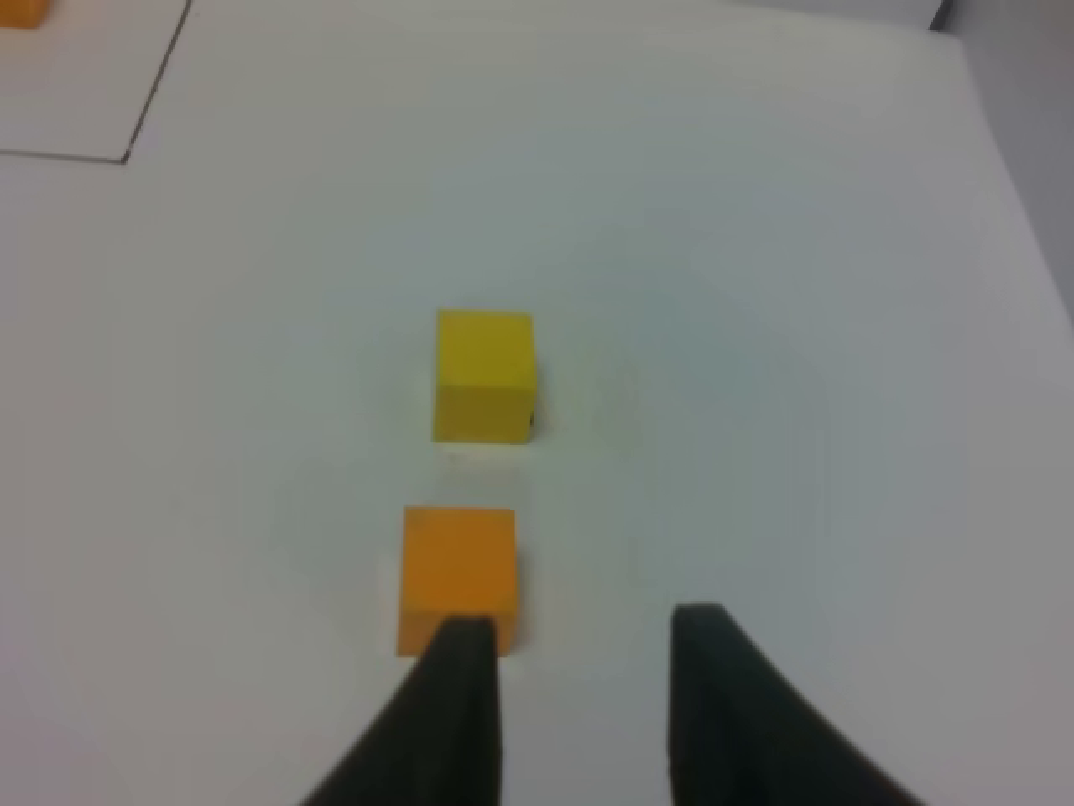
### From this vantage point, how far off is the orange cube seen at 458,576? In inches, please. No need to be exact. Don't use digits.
Fourteen inches.

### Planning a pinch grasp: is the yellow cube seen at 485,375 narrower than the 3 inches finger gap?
Yes.

